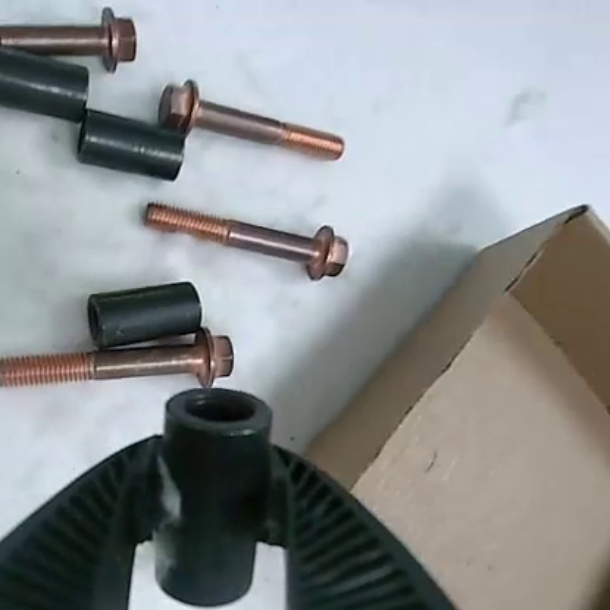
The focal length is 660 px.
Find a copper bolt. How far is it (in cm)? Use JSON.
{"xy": [181, 110], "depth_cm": 22.2}
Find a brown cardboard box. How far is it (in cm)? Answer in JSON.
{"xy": [515, 441], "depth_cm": 26.2}
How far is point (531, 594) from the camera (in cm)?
25.3
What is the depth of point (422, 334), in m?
0.24
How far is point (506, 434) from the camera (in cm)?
26.1
